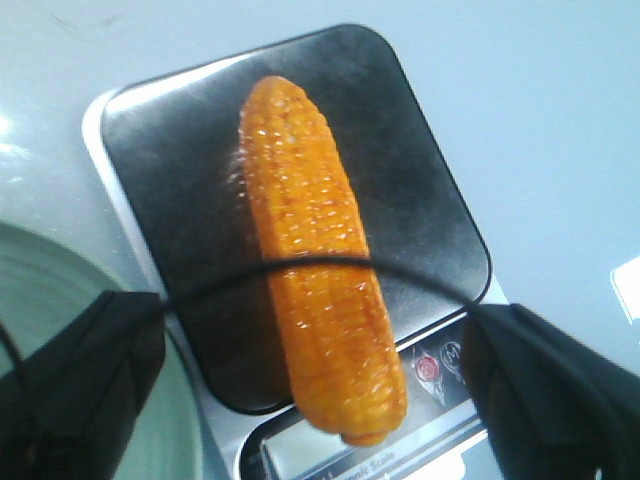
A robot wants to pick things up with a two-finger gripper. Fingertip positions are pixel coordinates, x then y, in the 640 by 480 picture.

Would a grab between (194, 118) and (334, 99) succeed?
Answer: No

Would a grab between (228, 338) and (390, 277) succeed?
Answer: Yes

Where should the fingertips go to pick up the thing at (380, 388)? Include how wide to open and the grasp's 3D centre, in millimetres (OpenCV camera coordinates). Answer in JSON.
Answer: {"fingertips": [[227, 272], [370, 241]], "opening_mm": 59, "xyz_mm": [-7, 15, 194]}

